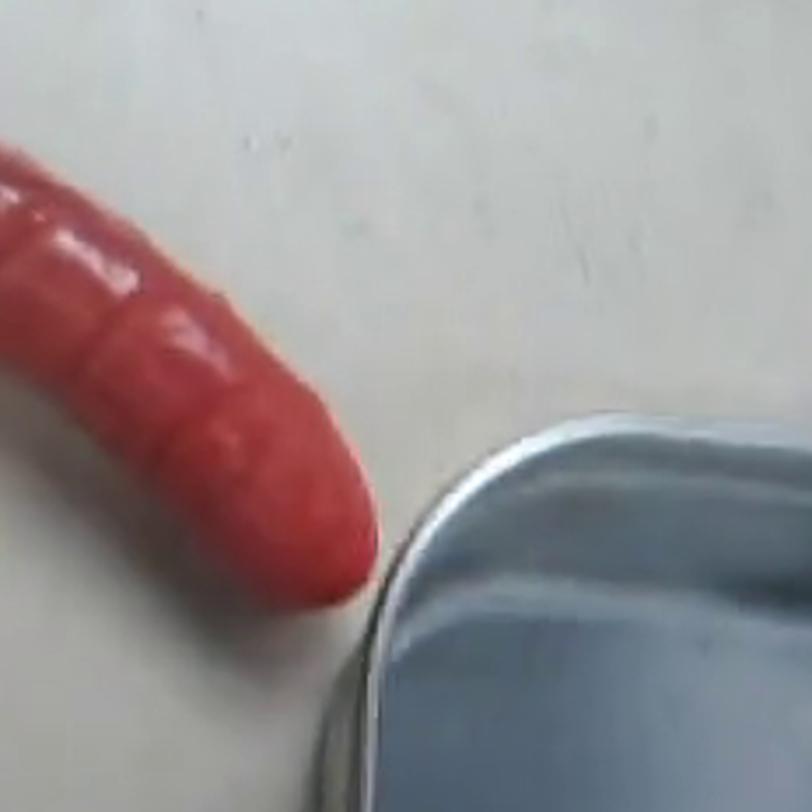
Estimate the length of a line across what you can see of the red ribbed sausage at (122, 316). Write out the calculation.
Real size ≈ 2.5 cm
Endpoints: (54, 405), (166, 261)
Apparent size = √((166 - 54)² + (405 - 261)²) = 182 px
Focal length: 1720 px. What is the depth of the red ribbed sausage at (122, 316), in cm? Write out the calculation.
Distance from the camera = focal length · real size / apparent size = 1720 · 2.5 / 182 = 23.6 cm
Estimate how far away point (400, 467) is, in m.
0.273
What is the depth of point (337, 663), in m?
0.264
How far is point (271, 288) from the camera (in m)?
0.271
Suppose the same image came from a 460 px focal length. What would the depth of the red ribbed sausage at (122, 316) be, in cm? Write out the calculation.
Distance from the camera = focal length · real size / apparent size = 460 · 2.5 / 182 = 6.3 cm
